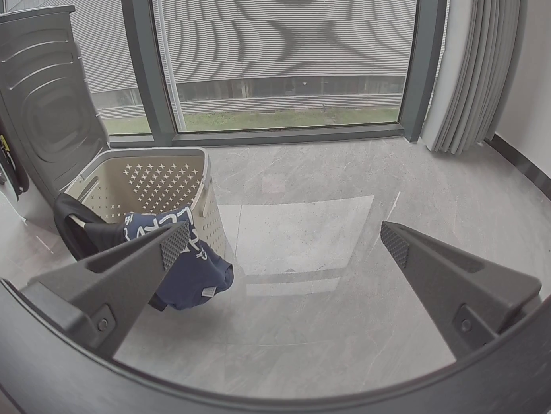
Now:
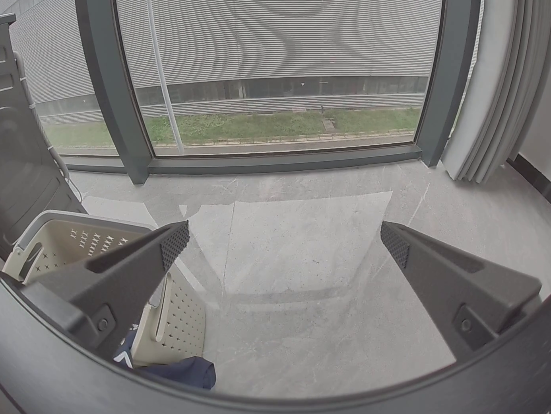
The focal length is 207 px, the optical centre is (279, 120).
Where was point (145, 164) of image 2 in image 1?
[170, 138]
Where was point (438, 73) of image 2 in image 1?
[415, 61]
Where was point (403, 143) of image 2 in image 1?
[388, 123]
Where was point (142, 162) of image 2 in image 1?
[167, 137]
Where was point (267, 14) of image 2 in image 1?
[272, 14]
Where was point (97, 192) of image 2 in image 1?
hidden
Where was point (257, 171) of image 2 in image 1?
[264, 143]
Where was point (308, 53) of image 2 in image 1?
[305, 45]
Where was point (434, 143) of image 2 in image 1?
[413, 121]
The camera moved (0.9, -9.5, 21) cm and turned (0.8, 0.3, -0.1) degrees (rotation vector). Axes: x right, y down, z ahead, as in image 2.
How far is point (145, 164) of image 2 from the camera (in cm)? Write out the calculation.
Same point in image 1: (170, 138)
Lens distortion: too large to triangulate
Depth ≈ 89.7 cm
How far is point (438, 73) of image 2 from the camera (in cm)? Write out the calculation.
Same point in image 1: (415, 61)
Lens distortion: too large to triangulate
Depth ≈ 83.3 cm
